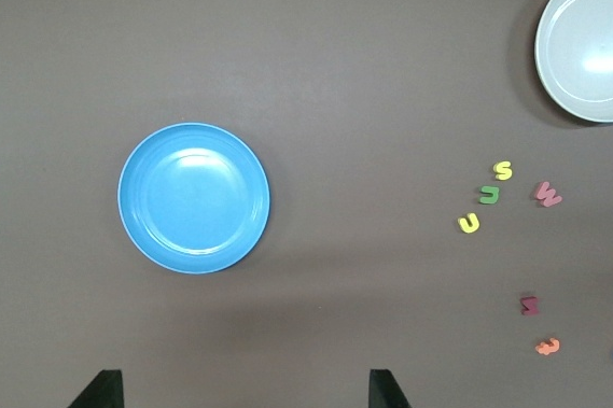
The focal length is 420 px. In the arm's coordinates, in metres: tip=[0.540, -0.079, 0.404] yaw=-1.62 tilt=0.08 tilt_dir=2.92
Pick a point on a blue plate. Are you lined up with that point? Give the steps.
Blue plate: pixel (192, 192)
Going straight down, the gripper lands at: (270, 217)
Gap right in the image ≈ -0.104 m
Gap up in the image ≈ 0.038 m
Image right, in the arm's axes = (cos(yaw), sin(yaw)) = (cos(-1.62), sin(-1.62)) = (-0.049, -0.999)
Image up, in the arm's axes = (-sin(yaw), cos(yaw)) = (0.999, -0.049)
Move = gap right * image right + gap up * image up = -0.104 * (-0.049, -0.999) + 0.038 * (0.999, -0.049) = (0.043, 0.102) m
New position = tip + move = (0.540, -0.079) + (0.043, 0.102) = (0.583, 0.023) m
Distance to move = sqrt(0.043^2 + 0.102^2) = 0.111 m
Lined up (within 0.02 m)? 0.111 >= 0.02, so no
